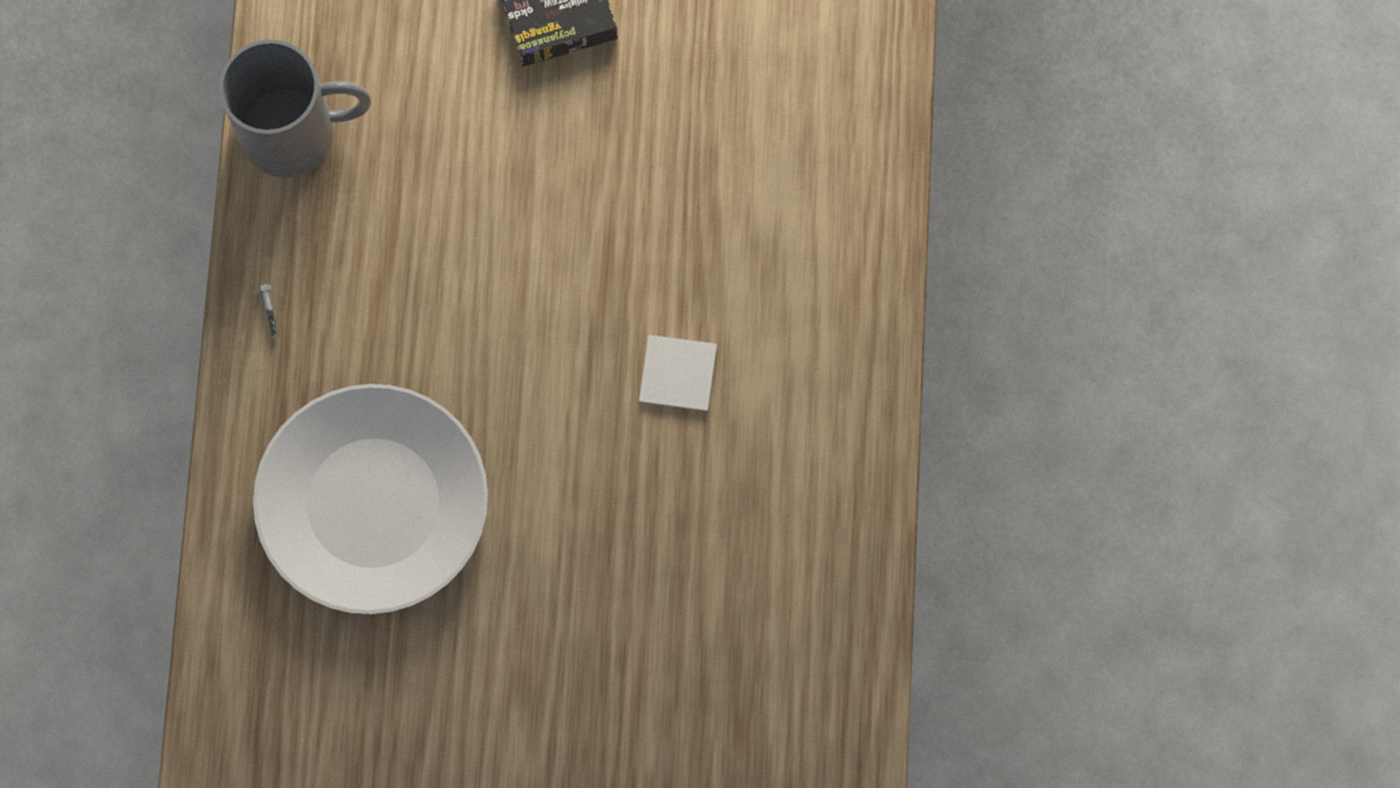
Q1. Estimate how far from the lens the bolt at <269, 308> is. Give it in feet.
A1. Around 7.9 feet.

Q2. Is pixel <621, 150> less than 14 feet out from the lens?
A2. Yes.

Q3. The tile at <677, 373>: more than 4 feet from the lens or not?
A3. Yes.

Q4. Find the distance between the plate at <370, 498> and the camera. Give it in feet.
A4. Around 7.8 feet.

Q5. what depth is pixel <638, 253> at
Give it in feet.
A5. Around 8.0 feet.

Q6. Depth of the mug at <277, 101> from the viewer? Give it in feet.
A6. Around 8.0 feet.

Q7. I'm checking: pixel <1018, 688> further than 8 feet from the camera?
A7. Yes.

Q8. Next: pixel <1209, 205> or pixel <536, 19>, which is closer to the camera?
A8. Pixel <536, 19>.

